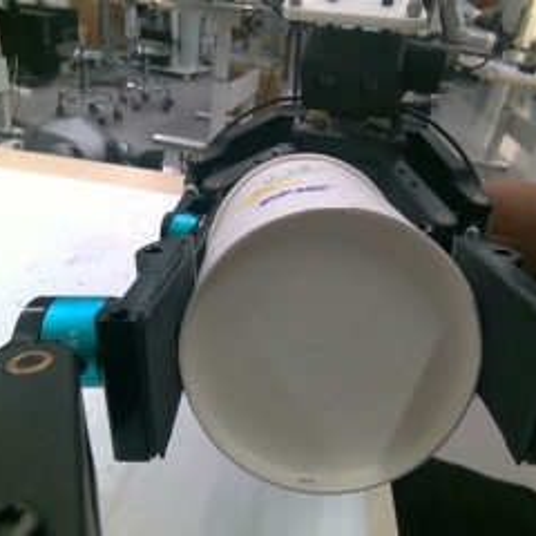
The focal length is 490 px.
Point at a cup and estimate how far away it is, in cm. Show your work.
Location: (331, 347)
Edges: (215, 443), (418, 233)
Size in pixels = sqrt((418 - 215)^2 + (443 - 233)^2) = 292 px
Physical size: about 5.0 cm
Distance from the camera = focal length * physical size / size in pixels = 490 * 5.0 / 292 = 8.4 cm
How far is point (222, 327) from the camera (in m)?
0.082
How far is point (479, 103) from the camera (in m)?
3.727
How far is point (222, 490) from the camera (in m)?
0.220
